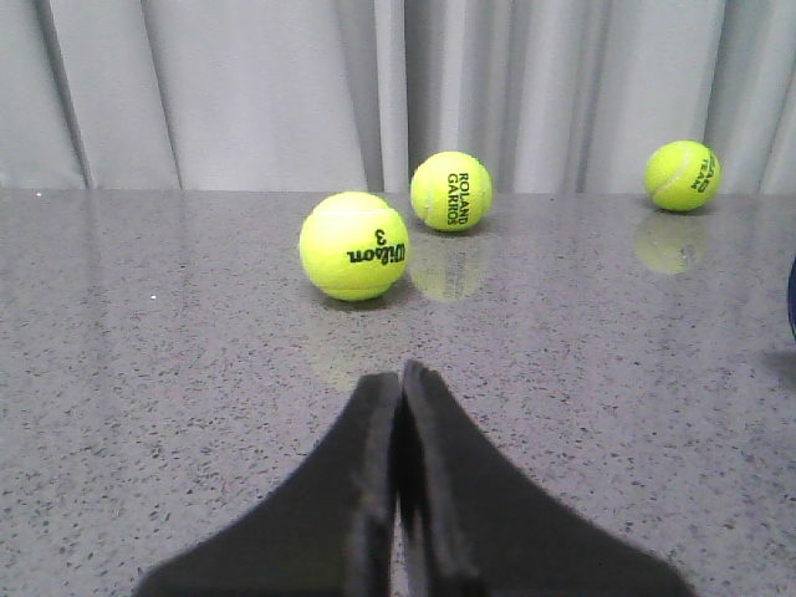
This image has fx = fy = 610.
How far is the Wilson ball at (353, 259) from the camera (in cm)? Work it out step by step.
Actual size ≈ 6.5 cm
Endpoints: (353, 192), (353, 301)
Size in pixels = 301 − 192 = 109 px
Depth = focal length × actual size / size in pixels = 610 × 6.5 / 109 = 36.4 cm
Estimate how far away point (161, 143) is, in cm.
61.4
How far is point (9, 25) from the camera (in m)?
0.56
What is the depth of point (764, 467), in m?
0.24
